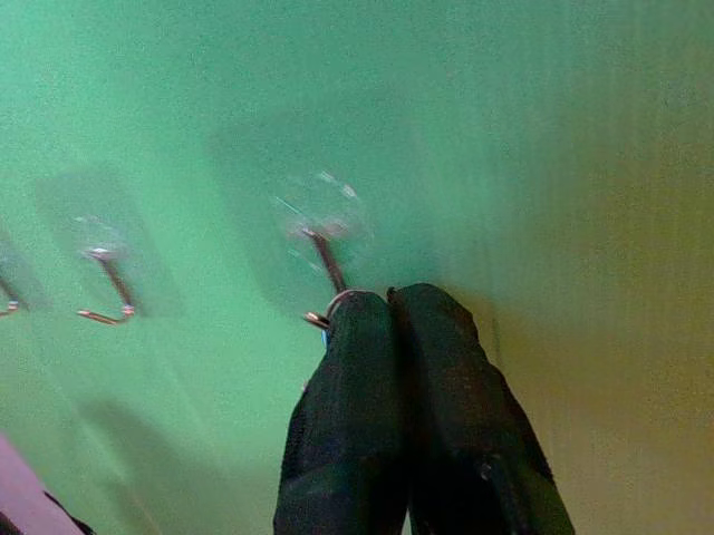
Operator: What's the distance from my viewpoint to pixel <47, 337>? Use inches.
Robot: 8.0 in.
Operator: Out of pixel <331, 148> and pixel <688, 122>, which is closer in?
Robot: Pixel <688, 122>.
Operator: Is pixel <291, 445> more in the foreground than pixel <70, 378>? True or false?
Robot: True.
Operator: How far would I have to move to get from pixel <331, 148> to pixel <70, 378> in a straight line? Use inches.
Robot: 8.1 in.
